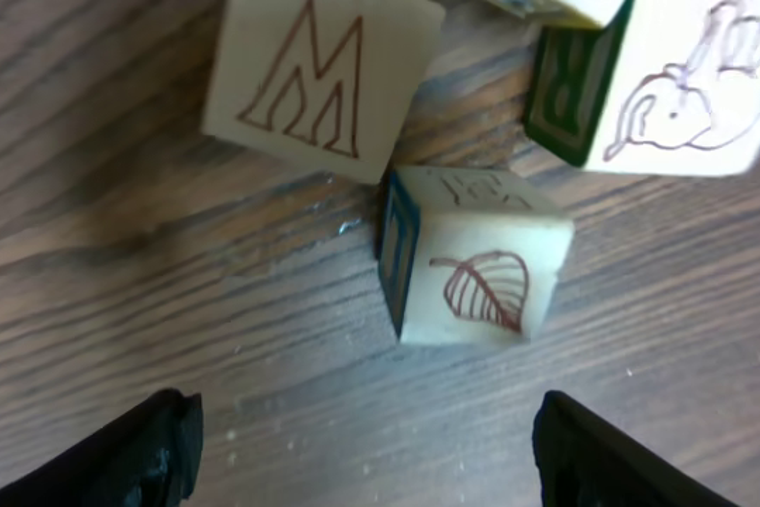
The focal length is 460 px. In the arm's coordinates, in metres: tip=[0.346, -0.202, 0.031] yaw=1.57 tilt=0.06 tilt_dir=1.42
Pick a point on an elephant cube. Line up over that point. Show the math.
Elephant cube: at (662, 78)
Where the gripper would land: (341, 317)
Error right in the picture ≈ 0.050 m
Error up in the picture ≈ 0.066 m
Picture right, in the arm's axes = (cos(yaw), sin(yaw)) = (cos(1.57), sin(1.57)) = (0.001, 1.000)
Picture up, in the arm's axes = (-sin(yaw), cos(yaw)) = (-1.000, 0.001)
Move = error right · picture right + error up · picture up = 0.050 · (0.001, 1.000) + 0.066 · (-1.000, 0.001) = (-0.066, 0.050) m
New position = tip + move = (0.346, -0.202) + (-0.066, 0.050) = (0.280, -0.152) m
Length of the move = √((-0.066)² + 0.050²) = 0.083 m
Already lined up (within 0.02 m)? 0.083 ≥ 0.02, so no
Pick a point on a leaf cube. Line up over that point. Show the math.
Leaf cube: at (477, 261)
Where the gripper would land: (341, 317)
Error right in the picture ≈ 0.025 m
Error up in the picture ≈ 0.034 m
Picture right, in the arm's axes = (cos(yaw), sin(yaw)) = (cos(1.57), sin(1.57)) = (0.001, 1.000)
Picture up, in the arm's axes = (-sin(yaw), cos(yaw)) = (-1.000, 0.001)
Move = error right · picture right + error up · picture up = 0.025 · (0.001, 1.000) + 0.034 · (-1.000, 0.001) = (-0.034, 0.025) m
New position = tip + move = (0.346, -0.202) + (-0.034, 0.025) = (0.312, -0.177) m
Length of the move = √((-0.034)² + 0.025²) = 0.042 m
Already lined up (within 0.02 m)? 0.042 ≥ 0.02, so no
